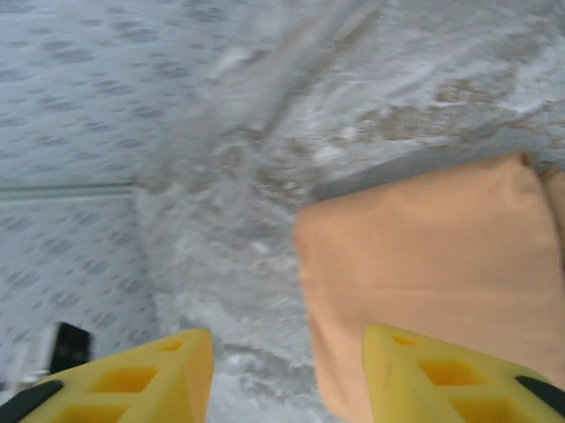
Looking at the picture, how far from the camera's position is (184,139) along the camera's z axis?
0.557m

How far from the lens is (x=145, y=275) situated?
816 millimetres

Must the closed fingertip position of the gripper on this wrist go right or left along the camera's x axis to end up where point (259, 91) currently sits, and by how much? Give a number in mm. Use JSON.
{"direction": "left", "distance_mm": 29}

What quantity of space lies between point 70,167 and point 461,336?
2.459ft

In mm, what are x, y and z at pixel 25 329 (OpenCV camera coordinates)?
(-494, 224, 652)

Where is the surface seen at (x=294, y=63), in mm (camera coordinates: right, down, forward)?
(11, -151, 348)

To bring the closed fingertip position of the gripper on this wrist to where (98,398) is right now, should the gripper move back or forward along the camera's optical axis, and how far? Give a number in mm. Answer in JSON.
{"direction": "back", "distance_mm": 34}

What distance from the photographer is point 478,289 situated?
0.208m

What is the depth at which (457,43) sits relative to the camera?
0.749ft

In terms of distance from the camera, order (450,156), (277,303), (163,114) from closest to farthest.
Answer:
(450,156) → (277,303) → (163,114)

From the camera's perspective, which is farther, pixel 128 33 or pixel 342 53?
pixel 128 33

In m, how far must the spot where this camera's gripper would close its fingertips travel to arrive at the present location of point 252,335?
0.389

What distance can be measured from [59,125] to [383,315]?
0.570m

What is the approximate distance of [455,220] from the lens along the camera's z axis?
212 mm

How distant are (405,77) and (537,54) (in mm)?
83

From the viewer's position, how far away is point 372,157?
0.288 metres

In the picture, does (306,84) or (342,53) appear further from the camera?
(306,84)

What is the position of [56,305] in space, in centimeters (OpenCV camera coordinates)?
(-46.0, 19.0, 69.3)

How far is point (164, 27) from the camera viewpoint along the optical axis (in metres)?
0.418

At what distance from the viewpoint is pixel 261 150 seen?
40.3cm

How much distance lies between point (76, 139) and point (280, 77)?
43.4cm

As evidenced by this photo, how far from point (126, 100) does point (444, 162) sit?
48.4 centimetres

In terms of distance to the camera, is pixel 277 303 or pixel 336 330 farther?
pixel 277 303

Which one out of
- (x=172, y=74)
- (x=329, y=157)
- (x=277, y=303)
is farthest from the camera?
(x=172, y=74)

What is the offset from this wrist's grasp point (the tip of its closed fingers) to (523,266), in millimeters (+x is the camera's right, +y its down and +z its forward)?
(132, -5, 96)

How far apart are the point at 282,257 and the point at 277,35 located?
24.1 cm

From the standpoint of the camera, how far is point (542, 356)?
0.187 m
